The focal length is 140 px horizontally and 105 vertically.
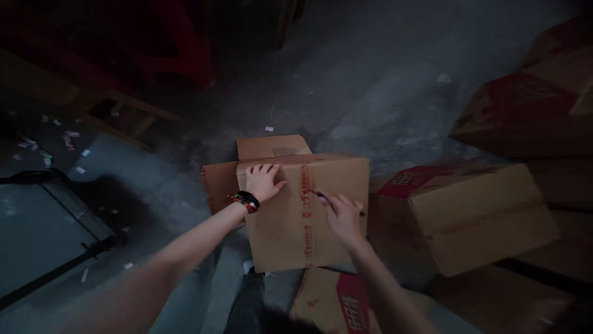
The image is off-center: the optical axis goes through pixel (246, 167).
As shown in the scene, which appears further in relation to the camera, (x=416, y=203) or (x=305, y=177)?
(x=416, y=203)

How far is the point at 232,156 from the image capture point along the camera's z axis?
2.640ft

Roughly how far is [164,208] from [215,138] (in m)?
0.600

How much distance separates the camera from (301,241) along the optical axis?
46.9 cm

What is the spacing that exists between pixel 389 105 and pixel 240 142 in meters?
0.913

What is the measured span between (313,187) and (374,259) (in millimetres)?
213

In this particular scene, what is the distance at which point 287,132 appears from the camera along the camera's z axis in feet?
2.615

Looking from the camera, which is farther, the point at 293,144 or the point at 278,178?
the point at 293,144

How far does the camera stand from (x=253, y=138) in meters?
0.786

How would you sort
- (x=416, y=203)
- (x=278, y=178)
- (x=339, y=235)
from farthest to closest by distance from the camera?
1. (x=416, y=203)
2. (x=278, y=178)
3. (x=339, y=235)

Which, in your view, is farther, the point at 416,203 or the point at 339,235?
the point at 416,203

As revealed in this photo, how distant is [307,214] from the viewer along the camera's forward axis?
439mm

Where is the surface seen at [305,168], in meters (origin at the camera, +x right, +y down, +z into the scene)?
(0.163, 0.005, 0.402)

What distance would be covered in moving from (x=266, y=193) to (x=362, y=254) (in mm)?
212

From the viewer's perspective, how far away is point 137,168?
79.9 centimetres

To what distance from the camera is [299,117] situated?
31.43 inches

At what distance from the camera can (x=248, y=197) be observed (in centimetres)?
32.3

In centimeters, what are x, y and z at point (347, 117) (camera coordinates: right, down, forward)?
(56.8, -37.0, 81.5)

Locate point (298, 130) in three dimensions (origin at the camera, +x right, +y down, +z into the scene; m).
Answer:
(0.285, -0.266, 0.799)

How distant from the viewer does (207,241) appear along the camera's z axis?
0.779 ft

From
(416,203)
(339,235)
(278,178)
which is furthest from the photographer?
(416,203)

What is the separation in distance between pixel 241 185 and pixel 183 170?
0.516 m

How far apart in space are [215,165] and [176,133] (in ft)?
1.142
